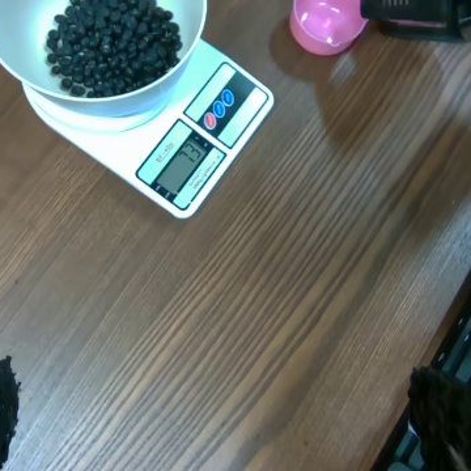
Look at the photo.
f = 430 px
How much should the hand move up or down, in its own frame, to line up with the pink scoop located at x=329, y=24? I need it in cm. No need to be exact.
It's 8 cm up.
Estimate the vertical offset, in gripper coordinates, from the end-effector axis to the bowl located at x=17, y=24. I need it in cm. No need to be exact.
It's 8 cm up in the gripper's frame.
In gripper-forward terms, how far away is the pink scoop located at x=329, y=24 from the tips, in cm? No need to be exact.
About 39 cm, forward only.
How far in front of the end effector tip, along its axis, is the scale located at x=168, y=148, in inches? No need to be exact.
12 in.
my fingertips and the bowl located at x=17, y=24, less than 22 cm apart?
no
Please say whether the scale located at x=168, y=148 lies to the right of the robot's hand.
no
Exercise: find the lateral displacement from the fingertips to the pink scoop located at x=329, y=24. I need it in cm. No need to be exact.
It's 10 cm to the right.
